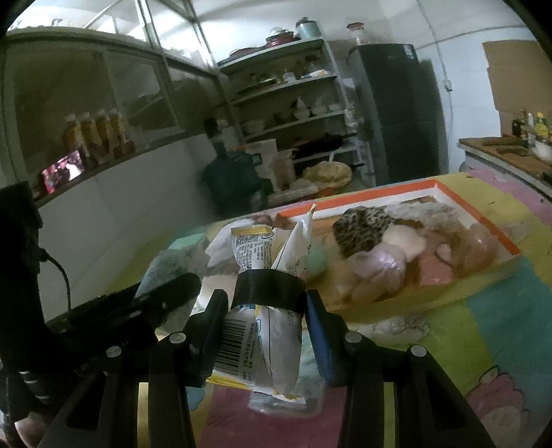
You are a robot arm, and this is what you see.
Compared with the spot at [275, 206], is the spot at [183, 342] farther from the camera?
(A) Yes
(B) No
(B)
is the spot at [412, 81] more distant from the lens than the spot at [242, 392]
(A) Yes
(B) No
(A)
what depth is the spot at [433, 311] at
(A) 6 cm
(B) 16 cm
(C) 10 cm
(B)
